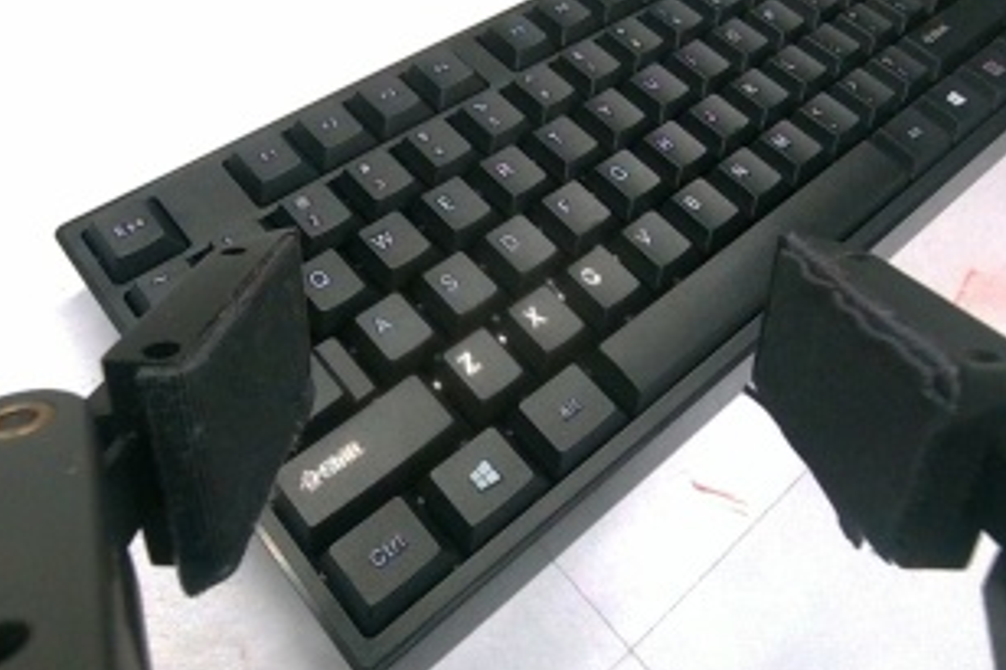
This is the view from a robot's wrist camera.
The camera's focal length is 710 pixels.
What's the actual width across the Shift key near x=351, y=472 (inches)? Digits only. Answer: 0.7
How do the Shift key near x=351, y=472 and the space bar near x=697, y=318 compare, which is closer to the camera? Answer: Shift key
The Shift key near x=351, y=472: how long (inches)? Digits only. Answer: 1.5
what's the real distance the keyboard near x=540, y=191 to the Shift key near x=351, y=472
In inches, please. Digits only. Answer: 3.5
